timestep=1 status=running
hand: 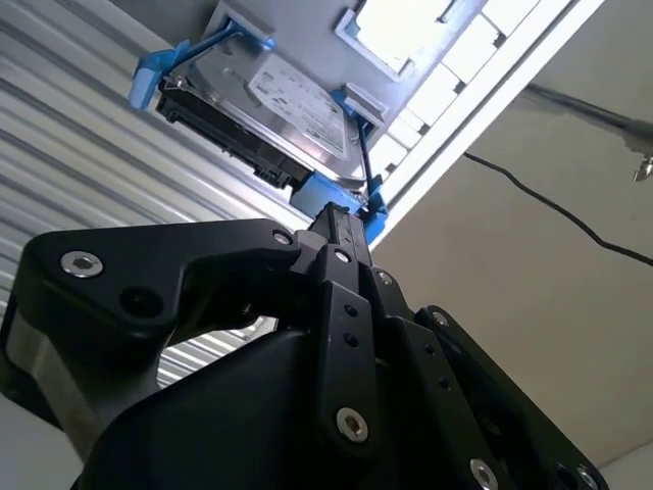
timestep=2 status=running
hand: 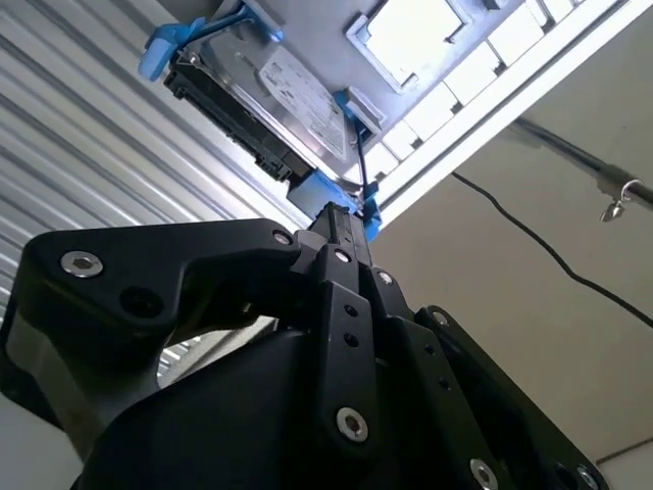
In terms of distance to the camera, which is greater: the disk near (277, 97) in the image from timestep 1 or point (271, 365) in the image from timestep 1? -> The disk near (277, 97) in the image from timestep 1 is further.
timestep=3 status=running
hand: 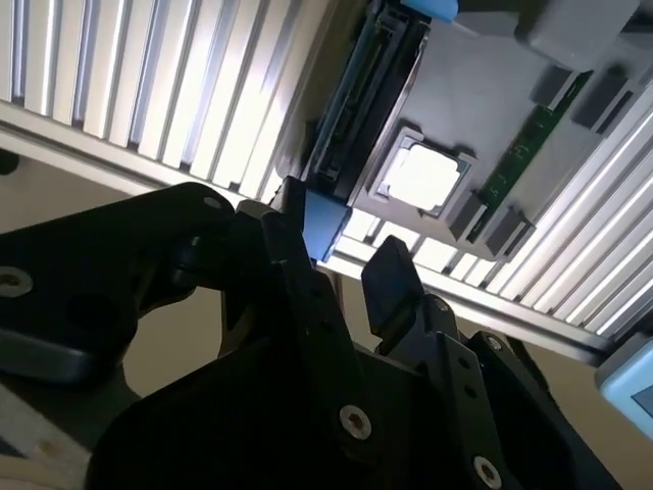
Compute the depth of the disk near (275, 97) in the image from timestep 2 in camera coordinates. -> I'd estimate 181 millimetres.
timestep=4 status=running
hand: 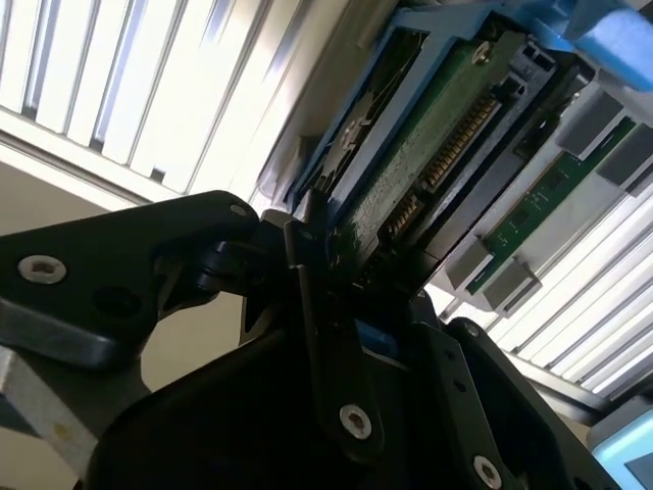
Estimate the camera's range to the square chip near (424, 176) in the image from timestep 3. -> The depth is 296 millimetres.
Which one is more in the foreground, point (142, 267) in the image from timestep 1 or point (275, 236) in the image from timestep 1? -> point (142, 267) in the image from timestep 1
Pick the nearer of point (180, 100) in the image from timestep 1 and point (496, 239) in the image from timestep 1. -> Point (180, 100) in the image from timestep 1 is closer.
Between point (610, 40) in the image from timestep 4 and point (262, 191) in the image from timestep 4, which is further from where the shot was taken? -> Looks like point (262, 191) in the image from timestep 4.
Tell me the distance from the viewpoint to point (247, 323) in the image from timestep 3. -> About 97 millimetres from the camera.
